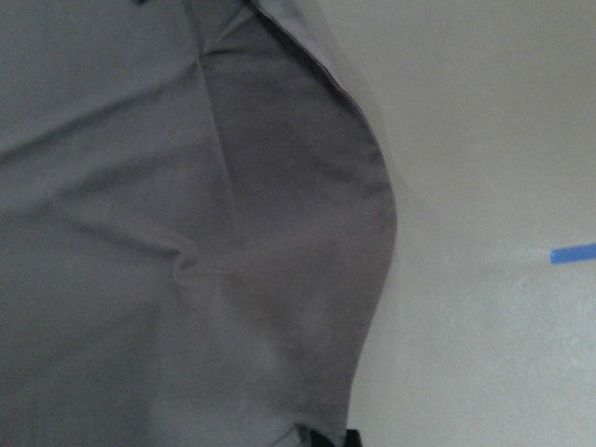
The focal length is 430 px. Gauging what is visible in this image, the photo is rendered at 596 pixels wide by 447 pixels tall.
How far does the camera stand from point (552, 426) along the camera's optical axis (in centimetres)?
30.7

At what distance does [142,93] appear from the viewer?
0.328 meters

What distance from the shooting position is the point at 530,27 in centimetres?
25.6

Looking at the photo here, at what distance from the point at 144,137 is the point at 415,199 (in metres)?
0.211

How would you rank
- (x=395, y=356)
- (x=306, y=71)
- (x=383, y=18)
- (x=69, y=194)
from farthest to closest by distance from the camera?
(x=69, y=194) → (x=395, y=356) → (x=306, y=71) → (x=383, y=18)

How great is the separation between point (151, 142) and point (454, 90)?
224 mm

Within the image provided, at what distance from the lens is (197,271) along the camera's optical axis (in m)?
0.335

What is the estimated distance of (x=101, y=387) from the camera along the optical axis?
0.364m

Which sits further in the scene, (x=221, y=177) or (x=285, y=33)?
(x=221, y=177)

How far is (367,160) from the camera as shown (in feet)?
0.981

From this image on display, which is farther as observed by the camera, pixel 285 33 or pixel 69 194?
pixel 69 194

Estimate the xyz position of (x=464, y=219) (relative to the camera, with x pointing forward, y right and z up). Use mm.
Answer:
(291, 111, 2)

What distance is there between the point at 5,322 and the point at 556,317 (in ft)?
1.424

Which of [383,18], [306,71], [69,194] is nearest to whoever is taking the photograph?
[383,18]

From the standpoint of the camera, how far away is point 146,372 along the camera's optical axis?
0.356 m

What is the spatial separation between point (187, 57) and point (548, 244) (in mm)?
281

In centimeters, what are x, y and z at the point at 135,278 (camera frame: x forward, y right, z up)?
(35.0, -13.3, -4.6)

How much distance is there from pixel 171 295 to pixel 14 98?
0.211 m

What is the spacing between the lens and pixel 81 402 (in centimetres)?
36.7

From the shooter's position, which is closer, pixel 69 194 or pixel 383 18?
pixel 383 18

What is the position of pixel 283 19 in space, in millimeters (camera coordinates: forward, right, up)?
(291, -11, 137)

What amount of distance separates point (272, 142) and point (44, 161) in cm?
19.7

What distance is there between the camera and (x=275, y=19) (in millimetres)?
292
